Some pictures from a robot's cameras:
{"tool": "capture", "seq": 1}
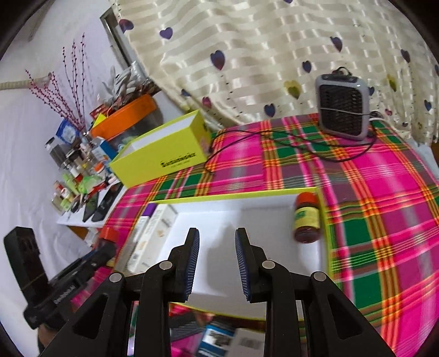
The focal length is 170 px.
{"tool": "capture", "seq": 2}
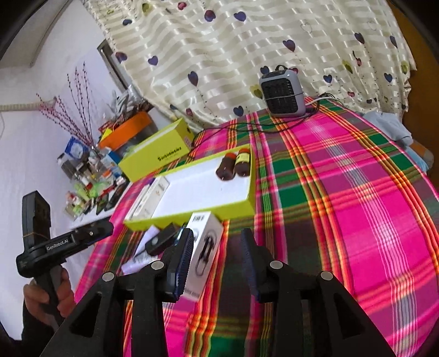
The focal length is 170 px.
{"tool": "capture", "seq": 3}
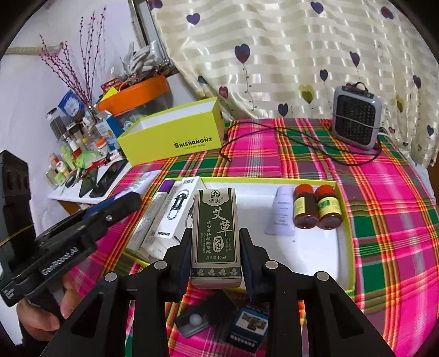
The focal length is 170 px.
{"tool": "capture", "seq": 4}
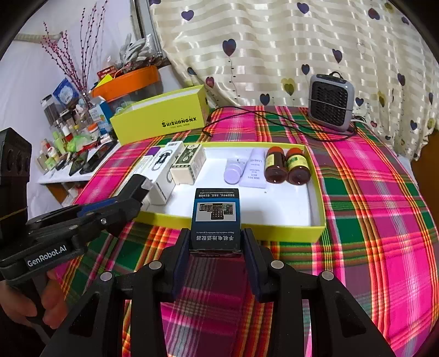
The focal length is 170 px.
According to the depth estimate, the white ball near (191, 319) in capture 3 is 13cm from the camera.
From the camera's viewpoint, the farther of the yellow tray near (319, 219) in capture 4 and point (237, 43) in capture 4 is point (237, 43) in capture 4.
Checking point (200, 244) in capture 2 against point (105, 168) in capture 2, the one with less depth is point (200, 244) in capture 2.
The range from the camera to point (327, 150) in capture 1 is 27cm.
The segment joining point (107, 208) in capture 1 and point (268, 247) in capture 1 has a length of 46cm.
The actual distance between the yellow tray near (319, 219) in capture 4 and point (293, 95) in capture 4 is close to 60cm.
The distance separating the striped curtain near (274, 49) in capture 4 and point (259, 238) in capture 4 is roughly 66cm.
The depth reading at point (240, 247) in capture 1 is 10cm.
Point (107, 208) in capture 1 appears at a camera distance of 43cm.
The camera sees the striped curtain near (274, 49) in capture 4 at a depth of 45cm.
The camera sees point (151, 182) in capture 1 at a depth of 43cm.
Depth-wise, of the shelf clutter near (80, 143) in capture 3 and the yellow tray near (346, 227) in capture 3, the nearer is the yellow tray.
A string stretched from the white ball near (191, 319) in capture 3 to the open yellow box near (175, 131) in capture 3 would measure 36cm.
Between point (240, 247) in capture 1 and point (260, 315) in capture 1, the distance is 11cm.
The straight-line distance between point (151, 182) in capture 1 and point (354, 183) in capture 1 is 45cm.
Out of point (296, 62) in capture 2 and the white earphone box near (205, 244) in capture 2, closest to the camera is the white earphone box near (205, 244) in capture 2.
